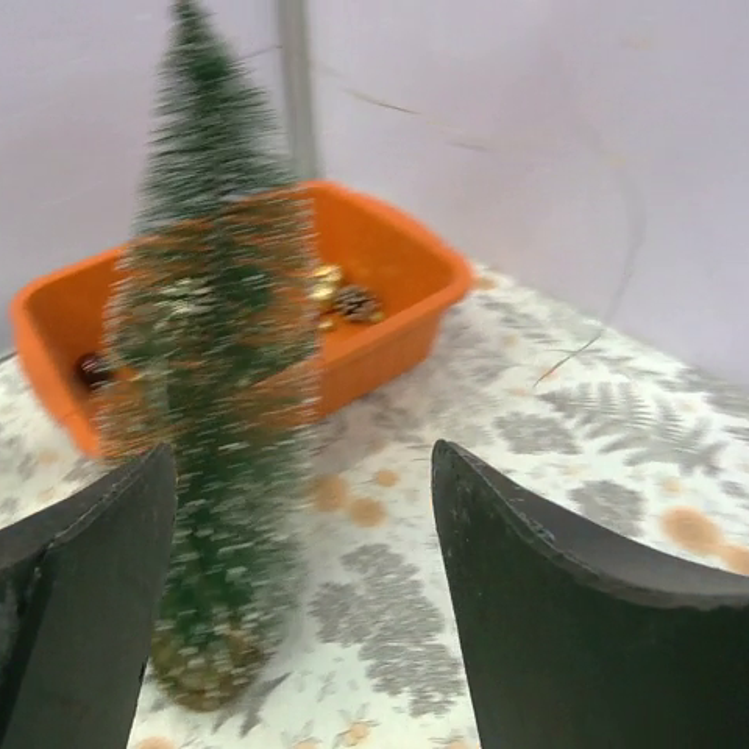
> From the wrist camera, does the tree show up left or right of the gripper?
left
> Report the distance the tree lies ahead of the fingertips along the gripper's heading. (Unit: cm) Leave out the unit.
10.7
